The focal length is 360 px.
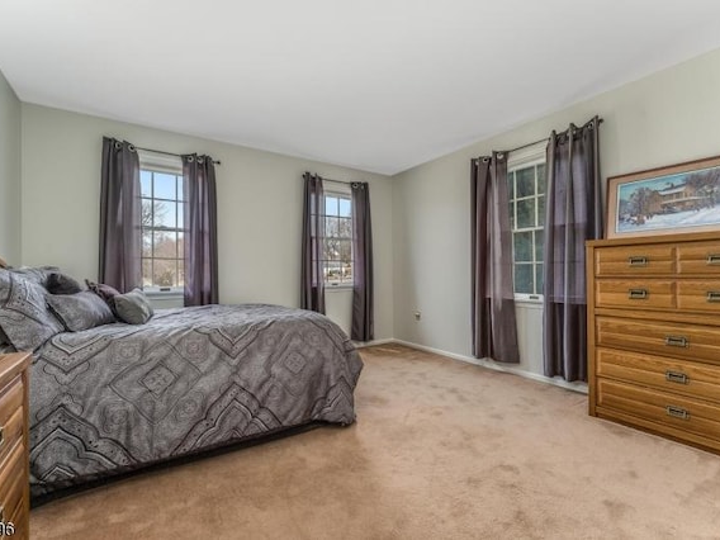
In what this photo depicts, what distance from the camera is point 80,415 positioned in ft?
5.32

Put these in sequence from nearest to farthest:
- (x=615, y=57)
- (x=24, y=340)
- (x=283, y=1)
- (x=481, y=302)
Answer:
(x=24, y=340)
(x=283, y=1)
(x=615, y=57)
(x=481, y=302)

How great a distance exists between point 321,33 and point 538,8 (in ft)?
3.93

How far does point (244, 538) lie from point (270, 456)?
615mm

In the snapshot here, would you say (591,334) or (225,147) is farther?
(225,147)

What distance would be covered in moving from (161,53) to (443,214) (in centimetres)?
314

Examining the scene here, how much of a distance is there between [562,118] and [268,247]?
3.12m

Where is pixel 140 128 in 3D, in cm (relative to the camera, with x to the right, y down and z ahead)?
(-206, -132, 326)

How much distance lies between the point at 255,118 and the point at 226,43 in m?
1.03

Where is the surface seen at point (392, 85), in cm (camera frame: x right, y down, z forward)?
(24, -139, 270)

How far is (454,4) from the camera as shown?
190 cm

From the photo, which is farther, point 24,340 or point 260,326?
point 260,326

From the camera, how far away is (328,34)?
2109 millimetres

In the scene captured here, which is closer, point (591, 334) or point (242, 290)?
point (591, 334)

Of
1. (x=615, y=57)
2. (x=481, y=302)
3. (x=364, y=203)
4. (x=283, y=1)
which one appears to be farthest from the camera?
(x=364, y=203)

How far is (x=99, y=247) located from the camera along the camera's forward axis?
3.01 m

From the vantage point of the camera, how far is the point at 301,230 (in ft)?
13.8

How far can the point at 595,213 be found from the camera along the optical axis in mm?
2849

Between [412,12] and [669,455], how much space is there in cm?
278

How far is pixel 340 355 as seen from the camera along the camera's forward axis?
7.91 feet

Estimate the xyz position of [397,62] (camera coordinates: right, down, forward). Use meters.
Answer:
(0.25, -1.40, 2.40)

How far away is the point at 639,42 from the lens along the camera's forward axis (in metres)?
2.28

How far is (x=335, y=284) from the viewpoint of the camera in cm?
460
